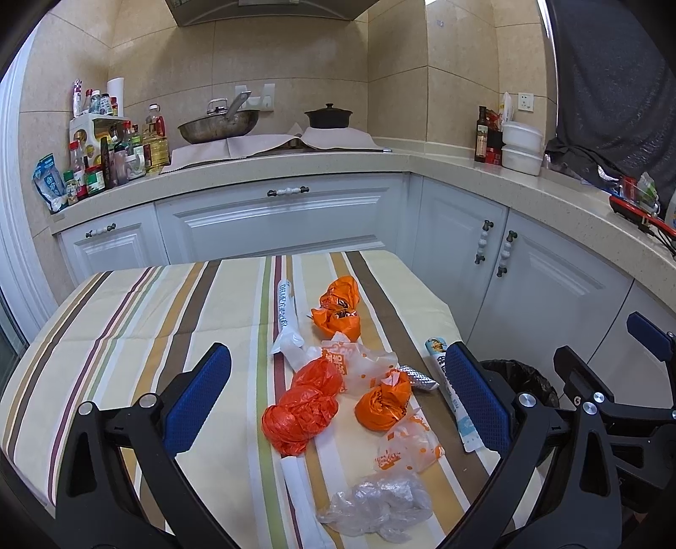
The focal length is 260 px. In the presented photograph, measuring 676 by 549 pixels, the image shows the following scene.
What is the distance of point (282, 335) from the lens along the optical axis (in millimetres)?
283

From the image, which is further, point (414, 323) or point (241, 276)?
point (241, 276)

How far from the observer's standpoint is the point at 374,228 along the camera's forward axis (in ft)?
2.854

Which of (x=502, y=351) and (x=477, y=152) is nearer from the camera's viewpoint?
(x=502, y=351)

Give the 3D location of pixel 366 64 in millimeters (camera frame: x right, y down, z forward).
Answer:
(139, -1083, 1034)

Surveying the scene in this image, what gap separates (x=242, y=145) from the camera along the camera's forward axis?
0.680 m

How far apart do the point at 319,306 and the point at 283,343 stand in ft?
0.369

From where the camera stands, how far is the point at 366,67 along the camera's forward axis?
3.419ft

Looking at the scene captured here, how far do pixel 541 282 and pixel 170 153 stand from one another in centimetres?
142.8

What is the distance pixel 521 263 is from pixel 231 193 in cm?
75.2

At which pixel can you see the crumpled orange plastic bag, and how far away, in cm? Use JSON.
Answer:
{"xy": [302, 410], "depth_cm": 18.7}

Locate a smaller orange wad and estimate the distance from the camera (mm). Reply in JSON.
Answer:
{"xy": [382, 401], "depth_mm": 208}

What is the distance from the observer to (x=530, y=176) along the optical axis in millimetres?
719

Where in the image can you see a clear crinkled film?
(378, 507)

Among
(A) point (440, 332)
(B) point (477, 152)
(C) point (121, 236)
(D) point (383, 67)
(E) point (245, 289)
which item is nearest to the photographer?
(A) point (440, 332)

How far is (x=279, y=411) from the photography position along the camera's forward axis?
18.7 centimetres

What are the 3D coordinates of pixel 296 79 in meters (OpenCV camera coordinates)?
(-0.201, -0.919, 0.976)

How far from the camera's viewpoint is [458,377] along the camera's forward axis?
94 mm

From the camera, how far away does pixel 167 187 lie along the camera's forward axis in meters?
0.552

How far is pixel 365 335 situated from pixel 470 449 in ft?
0.619
